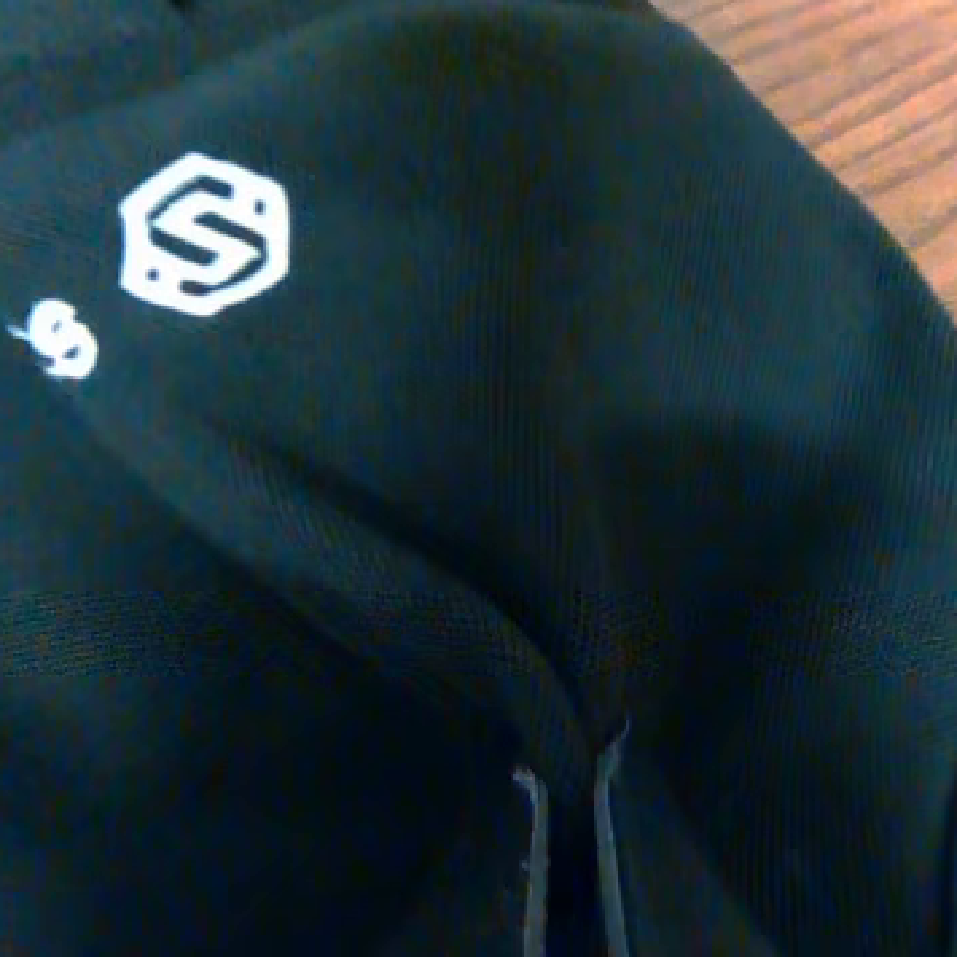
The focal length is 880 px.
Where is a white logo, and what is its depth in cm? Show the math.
Position in the image: (205, 205)
Edge pixels: (125, 235), (288, 235)
Span in pixels = 288 - 125 = 163 px
Actual span ≈ 2.2 cm
Distance = focal length × actual span / span in pixels = 880 × 2.2 / 163 = 11.9 cm
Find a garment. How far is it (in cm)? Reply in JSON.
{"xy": [407, 557], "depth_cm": 10.8}
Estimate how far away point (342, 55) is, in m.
0.124
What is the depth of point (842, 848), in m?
0.102
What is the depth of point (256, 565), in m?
0.109
